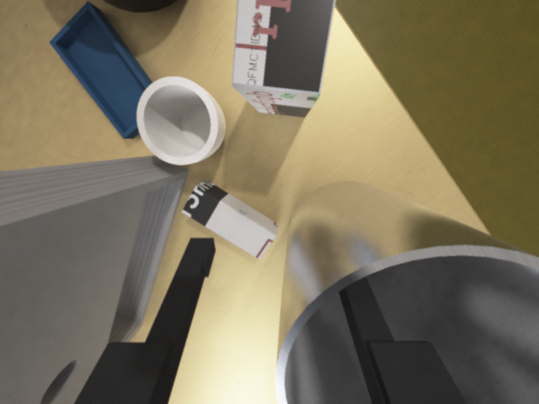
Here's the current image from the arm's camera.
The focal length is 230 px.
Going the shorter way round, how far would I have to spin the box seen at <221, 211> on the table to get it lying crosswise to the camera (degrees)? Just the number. 32
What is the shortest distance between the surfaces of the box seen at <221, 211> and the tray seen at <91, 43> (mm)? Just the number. 59
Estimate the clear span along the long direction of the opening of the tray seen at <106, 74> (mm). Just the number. 72
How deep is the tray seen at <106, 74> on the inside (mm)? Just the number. 8
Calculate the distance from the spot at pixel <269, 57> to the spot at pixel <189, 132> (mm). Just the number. 109
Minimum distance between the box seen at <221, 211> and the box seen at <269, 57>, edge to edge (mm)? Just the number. 66
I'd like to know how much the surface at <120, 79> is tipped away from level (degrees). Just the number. 0
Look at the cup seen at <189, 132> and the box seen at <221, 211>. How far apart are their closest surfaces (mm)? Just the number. 17
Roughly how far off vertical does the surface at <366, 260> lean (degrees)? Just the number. 1
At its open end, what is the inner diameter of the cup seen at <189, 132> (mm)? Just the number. 41
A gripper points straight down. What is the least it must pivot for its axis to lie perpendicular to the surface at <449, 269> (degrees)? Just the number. 88
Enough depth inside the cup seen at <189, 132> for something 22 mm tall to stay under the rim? yep
